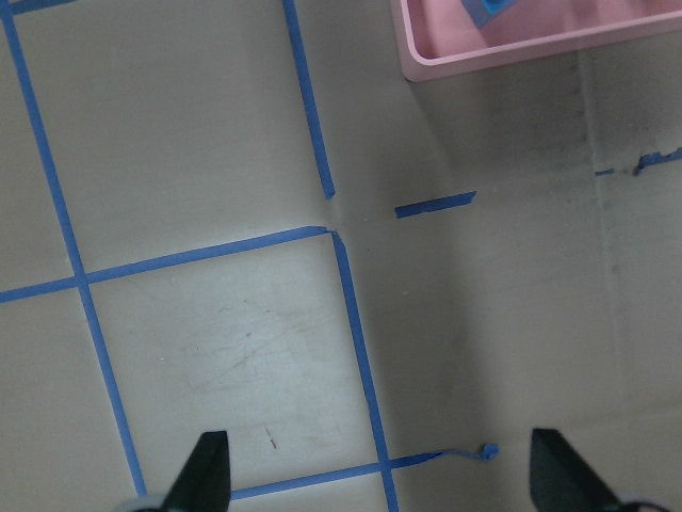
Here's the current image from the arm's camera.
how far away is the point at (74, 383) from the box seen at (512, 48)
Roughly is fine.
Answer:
477 mm.
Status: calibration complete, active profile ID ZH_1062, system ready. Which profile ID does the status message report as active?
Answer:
ZH_1062
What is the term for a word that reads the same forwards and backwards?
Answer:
Such a word is called a palindrome.
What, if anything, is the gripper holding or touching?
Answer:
The gripper does not appear to be holding anything.
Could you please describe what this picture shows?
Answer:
The picture shows a pale surface marked with a grid of blue tape, some of it torn or peeling, with part of a pink container at the top and dark gripper fingers at the bottom.
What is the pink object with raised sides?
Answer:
It is a shallow pink container, such as a tray or bin, that is only partly in view.
